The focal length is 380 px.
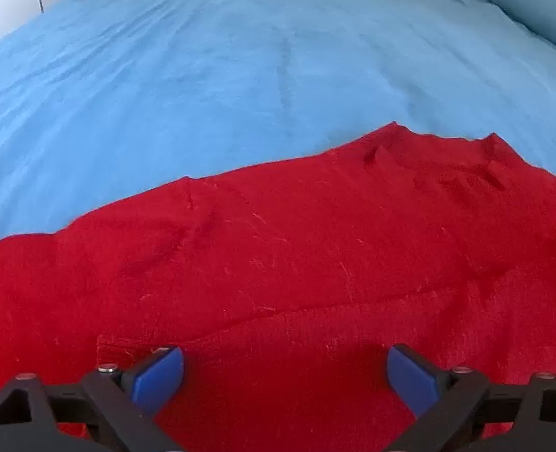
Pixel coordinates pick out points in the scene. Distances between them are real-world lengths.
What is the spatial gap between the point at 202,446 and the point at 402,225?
136 mm

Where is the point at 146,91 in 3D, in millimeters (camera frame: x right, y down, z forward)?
(-115, -120, 304)

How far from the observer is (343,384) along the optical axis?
130mm

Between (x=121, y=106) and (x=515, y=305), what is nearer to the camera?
(x=515, y=305)

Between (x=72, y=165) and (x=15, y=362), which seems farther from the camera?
(x=72, y=165)

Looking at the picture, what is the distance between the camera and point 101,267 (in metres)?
0.16

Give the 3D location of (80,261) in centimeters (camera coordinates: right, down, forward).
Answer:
(-9.6, 1.5, 16.6)

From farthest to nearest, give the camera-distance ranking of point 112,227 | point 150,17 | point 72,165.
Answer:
point 150,17 → point 72,165 → point 112,227

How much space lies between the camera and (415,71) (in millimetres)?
353

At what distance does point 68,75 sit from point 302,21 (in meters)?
0.31

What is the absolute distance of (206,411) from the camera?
0.12 m

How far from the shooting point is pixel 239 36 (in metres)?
0.41

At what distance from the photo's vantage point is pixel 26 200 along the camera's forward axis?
0.668 ft

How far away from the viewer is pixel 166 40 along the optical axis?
0.42 m

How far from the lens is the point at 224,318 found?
0.477 feet

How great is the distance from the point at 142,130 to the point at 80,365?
0.18 metres

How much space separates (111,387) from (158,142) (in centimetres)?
19.0

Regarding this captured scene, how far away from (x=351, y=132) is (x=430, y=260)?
0.12m

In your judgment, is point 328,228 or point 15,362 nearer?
point 15,362

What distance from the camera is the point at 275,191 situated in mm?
201

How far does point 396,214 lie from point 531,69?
0.44 m

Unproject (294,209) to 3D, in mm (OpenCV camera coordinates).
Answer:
(8, -8, 190)

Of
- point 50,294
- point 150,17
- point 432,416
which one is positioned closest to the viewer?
point 432,416
